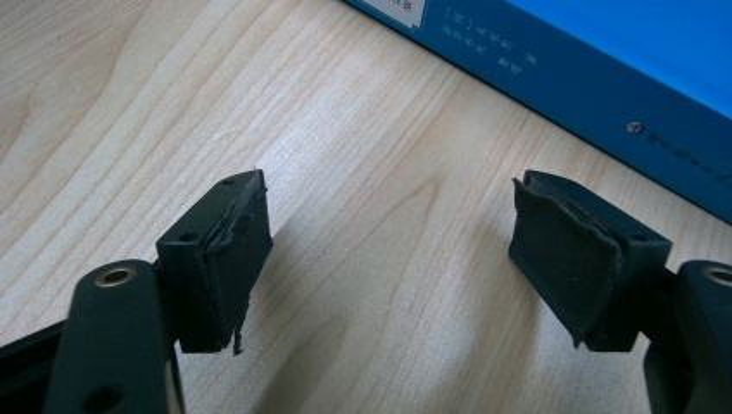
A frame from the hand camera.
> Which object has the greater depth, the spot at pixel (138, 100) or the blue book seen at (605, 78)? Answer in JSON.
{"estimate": "spot at pixel (138, 100)"}
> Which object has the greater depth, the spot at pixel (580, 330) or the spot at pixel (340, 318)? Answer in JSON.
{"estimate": "spot at pixel (340, 318)"}
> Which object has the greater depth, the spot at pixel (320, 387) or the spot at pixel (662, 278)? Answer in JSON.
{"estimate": "spot at pixel (320, 387)"}
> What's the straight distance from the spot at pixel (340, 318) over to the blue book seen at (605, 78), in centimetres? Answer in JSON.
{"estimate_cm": 9.6}
